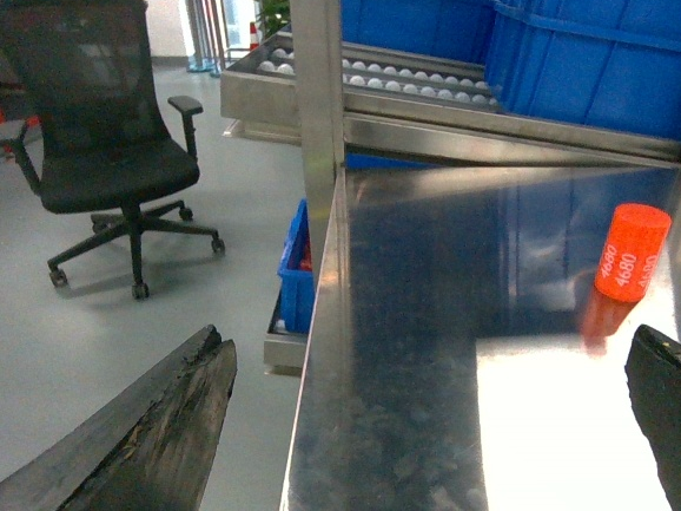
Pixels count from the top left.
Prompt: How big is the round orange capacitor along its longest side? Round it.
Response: 4 in

